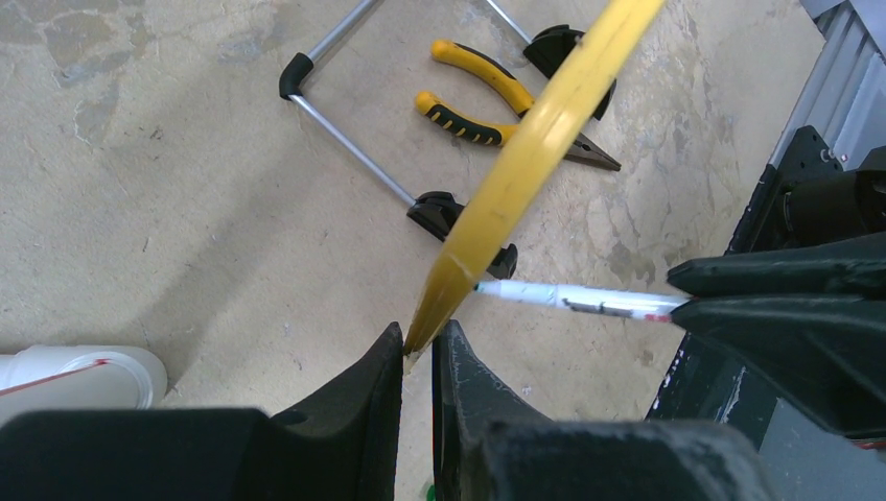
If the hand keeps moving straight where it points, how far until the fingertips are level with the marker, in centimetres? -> 1.4 centimetres
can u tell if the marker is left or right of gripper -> right
